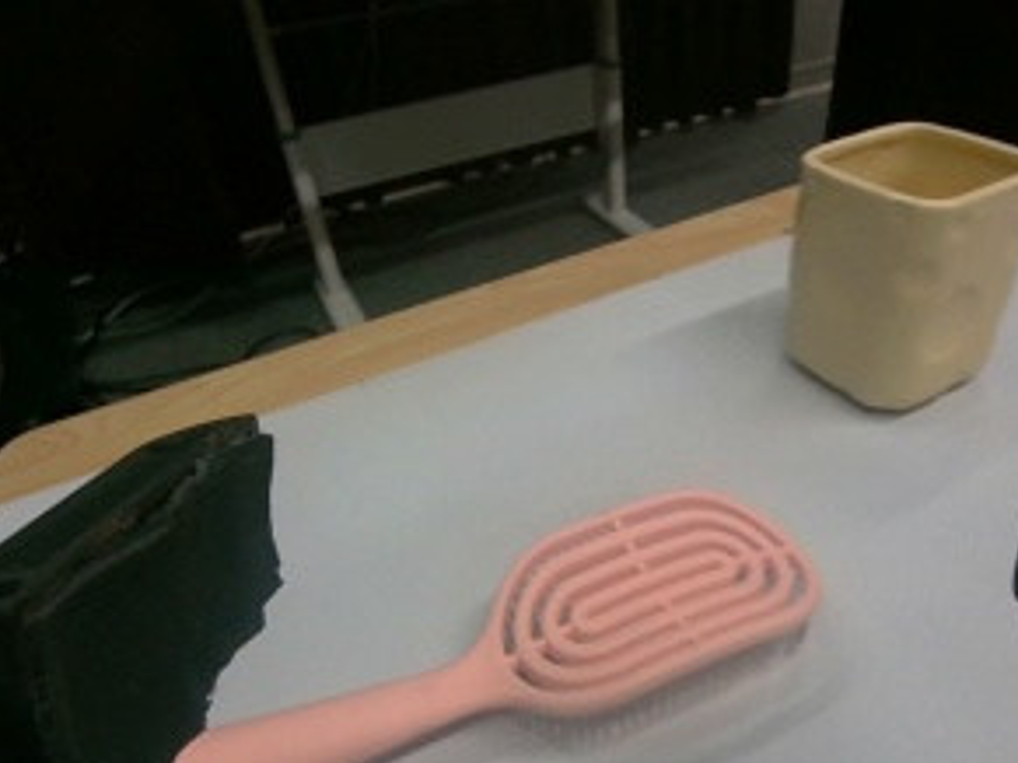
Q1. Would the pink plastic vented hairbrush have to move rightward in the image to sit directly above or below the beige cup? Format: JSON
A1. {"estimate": "yes"}

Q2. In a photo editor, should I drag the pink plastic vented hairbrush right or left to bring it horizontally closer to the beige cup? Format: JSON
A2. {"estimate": "right"}

